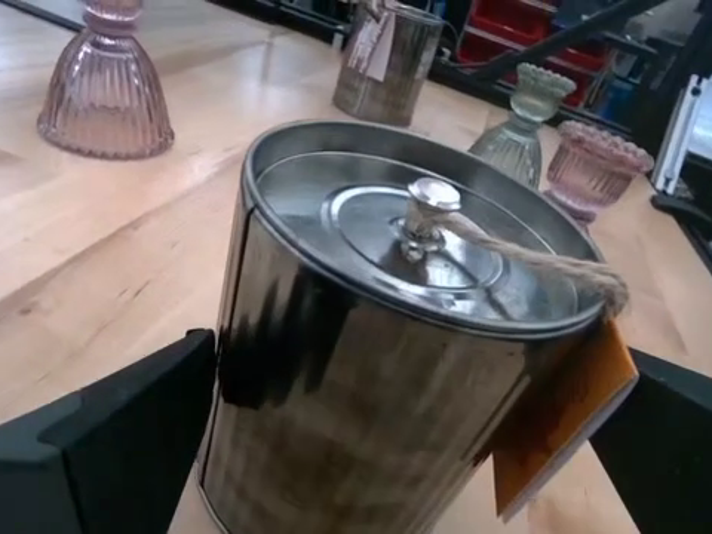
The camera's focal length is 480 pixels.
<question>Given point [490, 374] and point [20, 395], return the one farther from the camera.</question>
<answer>Point [20, 395].</answer>
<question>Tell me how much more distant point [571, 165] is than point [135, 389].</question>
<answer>Around 12.4 centimetres.</answer>
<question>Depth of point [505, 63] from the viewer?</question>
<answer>Around 61.6 centimetres.</answer>
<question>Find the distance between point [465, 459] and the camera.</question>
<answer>Around 9.0 centimetres.</answer>
